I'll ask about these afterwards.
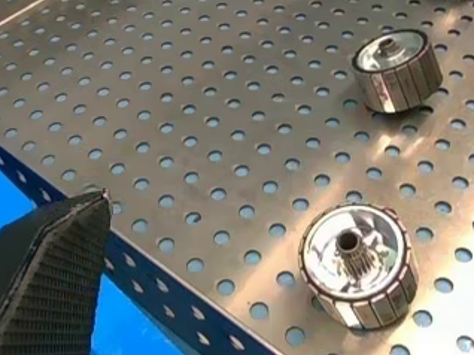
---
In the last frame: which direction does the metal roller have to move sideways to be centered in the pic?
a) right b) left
b) left
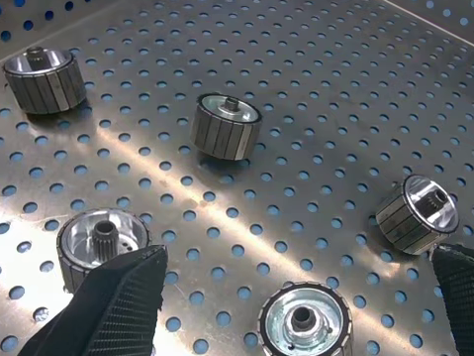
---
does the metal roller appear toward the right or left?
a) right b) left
b) left
